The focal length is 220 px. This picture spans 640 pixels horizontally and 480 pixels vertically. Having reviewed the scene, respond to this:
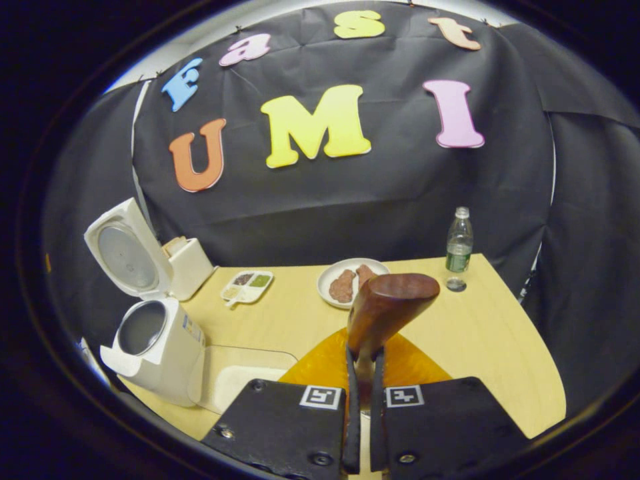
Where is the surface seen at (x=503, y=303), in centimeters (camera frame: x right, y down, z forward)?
(40.9, 16.8, 33.3)

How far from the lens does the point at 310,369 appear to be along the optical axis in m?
0.089

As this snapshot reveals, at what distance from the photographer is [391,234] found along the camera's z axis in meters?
0.703

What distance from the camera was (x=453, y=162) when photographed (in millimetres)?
556

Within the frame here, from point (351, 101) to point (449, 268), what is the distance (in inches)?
25.69

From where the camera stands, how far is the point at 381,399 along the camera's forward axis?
0.191 feet

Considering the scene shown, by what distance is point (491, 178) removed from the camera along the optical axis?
0.535 meters

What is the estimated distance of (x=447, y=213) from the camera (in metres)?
0.630

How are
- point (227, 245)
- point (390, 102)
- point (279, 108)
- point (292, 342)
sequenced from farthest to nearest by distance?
1. point (227, 245)
2. point (279, 108)
3. point (390, 102)
4. point (292, 342)

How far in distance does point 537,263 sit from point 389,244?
73.4 centimetres

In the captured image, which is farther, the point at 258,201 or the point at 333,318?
the point at 258,201

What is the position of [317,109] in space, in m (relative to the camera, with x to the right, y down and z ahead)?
(-0.035, -0.497, 0.601)

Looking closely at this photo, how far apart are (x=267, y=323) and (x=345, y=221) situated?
43.9cm

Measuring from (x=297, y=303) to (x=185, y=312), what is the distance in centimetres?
29.3

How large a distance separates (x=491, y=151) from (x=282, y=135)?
0.731 meters

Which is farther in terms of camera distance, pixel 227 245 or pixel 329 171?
pixel 227 245

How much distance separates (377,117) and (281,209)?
0.482 meters

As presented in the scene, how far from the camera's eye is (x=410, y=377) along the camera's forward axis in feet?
0.235

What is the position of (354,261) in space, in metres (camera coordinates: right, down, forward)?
(0.102, 0.074, 0.633)

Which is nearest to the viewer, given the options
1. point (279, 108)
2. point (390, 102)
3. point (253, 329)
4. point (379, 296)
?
point (379, 296)

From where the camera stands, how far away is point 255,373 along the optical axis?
1.095 ft

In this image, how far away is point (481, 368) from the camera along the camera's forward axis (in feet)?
0.735

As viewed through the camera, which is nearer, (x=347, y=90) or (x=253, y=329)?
(x=253, y=329)
